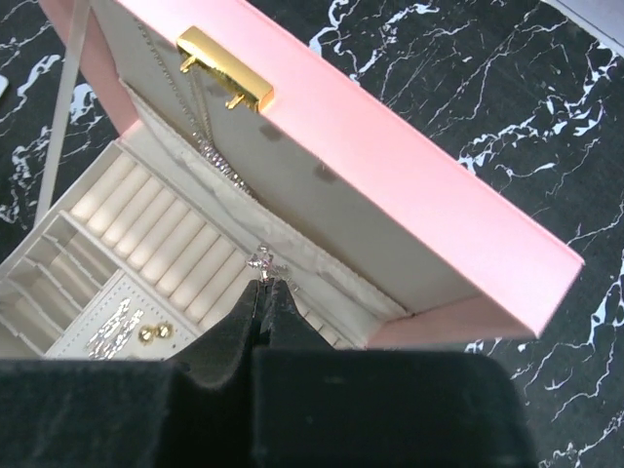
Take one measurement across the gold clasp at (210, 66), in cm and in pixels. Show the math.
Real size ≈ 3.2 cm
Edge pixels: (177, 40), (263, 107)
Apparent size = √((263 − 177)² + (107 − 40)²) = 109 px
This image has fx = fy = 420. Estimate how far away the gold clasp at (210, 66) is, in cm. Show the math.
Distance = focal length × real size / apparent size = 420 × 3.2 / 109 = 12.3 cm
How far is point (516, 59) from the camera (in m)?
0.37
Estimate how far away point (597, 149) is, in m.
0.36
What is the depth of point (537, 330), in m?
0.11
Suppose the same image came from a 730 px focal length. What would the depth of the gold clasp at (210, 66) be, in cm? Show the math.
Distance = focal length × real size / apparent size = 730 × 3.2 / 109 = 21.4 cm
